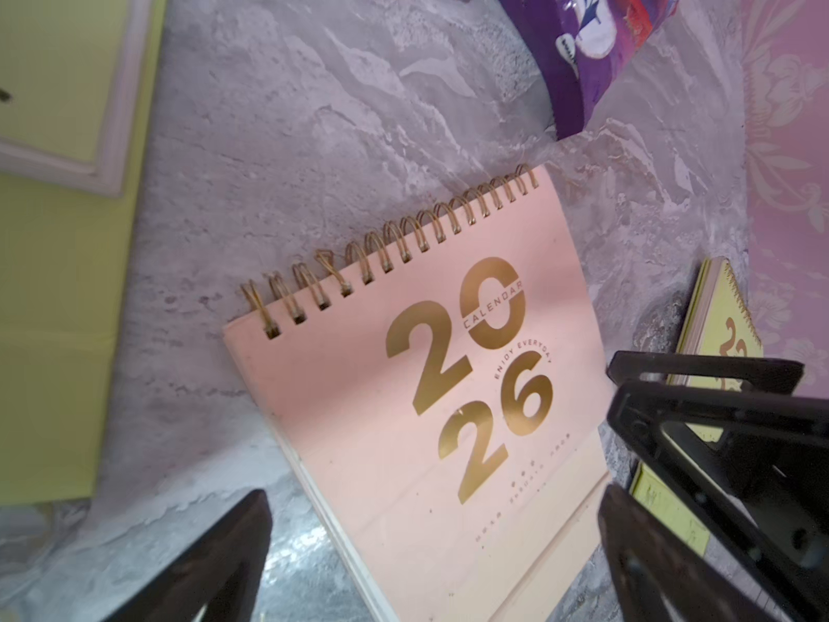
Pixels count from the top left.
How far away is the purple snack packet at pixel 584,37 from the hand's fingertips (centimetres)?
Estimated at 19.2 cm.
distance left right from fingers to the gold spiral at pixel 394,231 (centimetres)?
Approximately 1.6 cm left.
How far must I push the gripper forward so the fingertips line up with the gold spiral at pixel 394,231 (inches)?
Close to 2.6 in.
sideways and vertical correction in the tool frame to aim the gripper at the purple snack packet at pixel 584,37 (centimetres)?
Move 6.8 cm right and 11.9 cm up.
